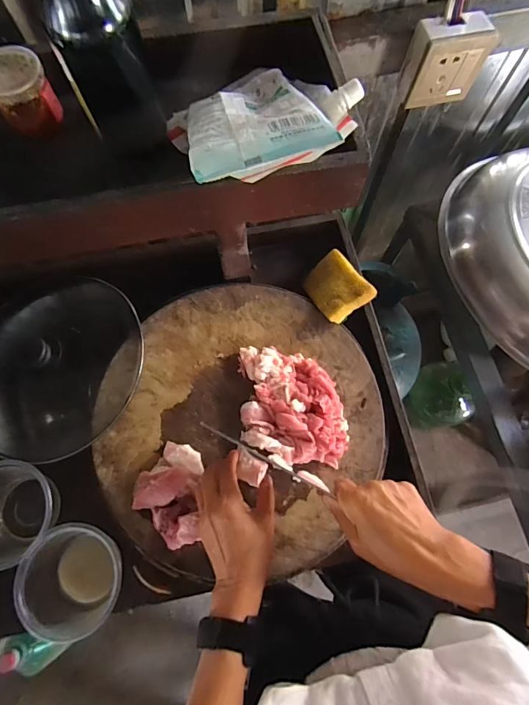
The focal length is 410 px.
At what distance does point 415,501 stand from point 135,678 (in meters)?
1.255

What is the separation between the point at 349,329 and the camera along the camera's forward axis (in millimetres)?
557

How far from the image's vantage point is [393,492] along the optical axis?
0.378 metres

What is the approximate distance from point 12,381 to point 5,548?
0.694 feet

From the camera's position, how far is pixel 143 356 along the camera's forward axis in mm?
542

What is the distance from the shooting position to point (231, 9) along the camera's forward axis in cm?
44.0

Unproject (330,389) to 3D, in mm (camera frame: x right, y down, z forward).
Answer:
(81, 46, 508)

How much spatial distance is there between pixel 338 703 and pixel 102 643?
1.208m

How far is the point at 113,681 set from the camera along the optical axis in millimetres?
1185

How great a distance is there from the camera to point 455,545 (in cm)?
34.1

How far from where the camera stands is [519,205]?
24.68 inches

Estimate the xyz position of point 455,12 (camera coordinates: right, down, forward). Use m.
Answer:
(0.220, -0.393, 0.461)

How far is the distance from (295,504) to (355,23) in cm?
57.7

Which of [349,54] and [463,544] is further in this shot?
[349,54]

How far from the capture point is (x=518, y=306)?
0.638 meters

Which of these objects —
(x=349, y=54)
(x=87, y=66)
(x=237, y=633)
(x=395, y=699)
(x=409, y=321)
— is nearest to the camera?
(x=395, y=699)

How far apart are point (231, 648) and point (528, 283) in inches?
24.00

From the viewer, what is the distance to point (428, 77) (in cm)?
49.1

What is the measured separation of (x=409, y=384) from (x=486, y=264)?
292 mm

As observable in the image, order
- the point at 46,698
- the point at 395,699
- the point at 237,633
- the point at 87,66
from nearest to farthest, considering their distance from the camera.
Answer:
1. the point at 395,699
2. the point at 87,66
3. the point at 237,633
4. the point at 46,698

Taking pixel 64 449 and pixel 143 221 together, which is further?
pixel 64 449

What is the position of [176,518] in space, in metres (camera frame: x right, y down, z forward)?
(-0.098, 0.185, 0.463)

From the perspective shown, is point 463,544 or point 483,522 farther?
point 483,522
